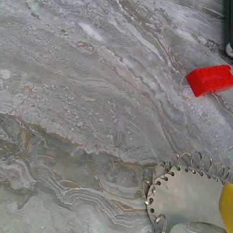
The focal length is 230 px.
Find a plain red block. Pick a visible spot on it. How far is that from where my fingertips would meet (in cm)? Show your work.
Where the fingertips would meet: pixel (104, 198), depth ≈ 9.3 cm
Plain red block: pixel (211, 80), depth ≈ 28.6 cm
Forward = object depth - fingertip depth = 28.6 - 9.3 = 19.3 cm
Right of the fingertips ≈ 13.7 cm
Down from the fingertips ≈ -7.6 cm
Distance = sqrt(forward^2 + right^2 + down^2) = sqrt(19.3^2 + 13.7^2 + (-7.6)^2) = 24.9 cm
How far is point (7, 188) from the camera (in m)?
0.173
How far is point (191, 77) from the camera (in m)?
0.293
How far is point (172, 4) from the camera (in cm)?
35.9
